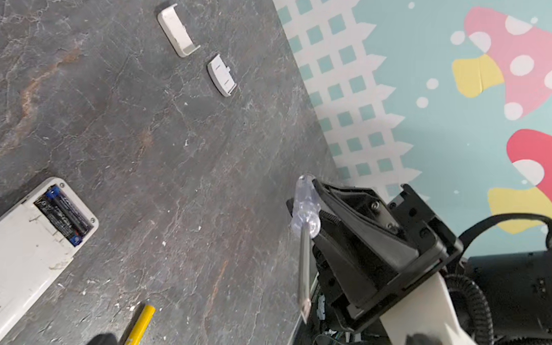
depth from camera for the surface at (357, 233)
[millimetres]
Answer: 222 mm
Which one is more distant from the lens: the surface at (243, 134) or the surface at (380, 178)?
Answer: the surface at (380, 178)
From the camera's point of view, which is nearer: the surface at (81, 205) or the surface at (261, 314)?
Answer: the surface at (81, 205)
I'd like the distance from the camera to the surface at (148, 181). [millimetres]
Answer: 348 mm
In this picture, how far from the camera is the surface at (159, 38) (millimetres)?
Answer: 394 mm
